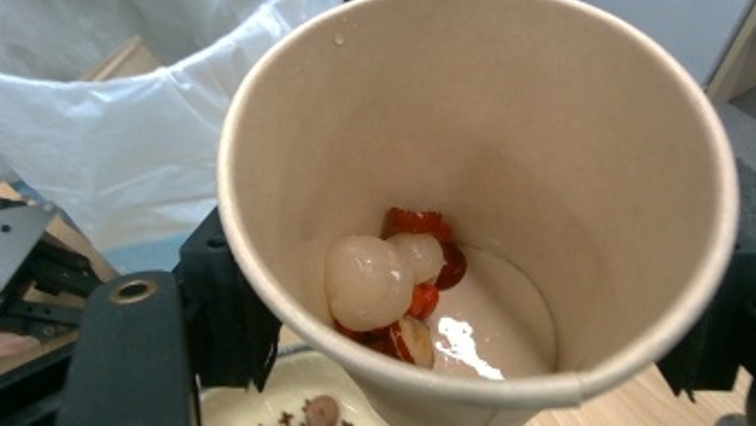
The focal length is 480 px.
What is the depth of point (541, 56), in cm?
9.9
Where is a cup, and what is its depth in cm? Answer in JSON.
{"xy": [474, 100], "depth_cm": 12.1}
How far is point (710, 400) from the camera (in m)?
0.34
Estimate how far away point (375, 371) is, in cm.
5.1
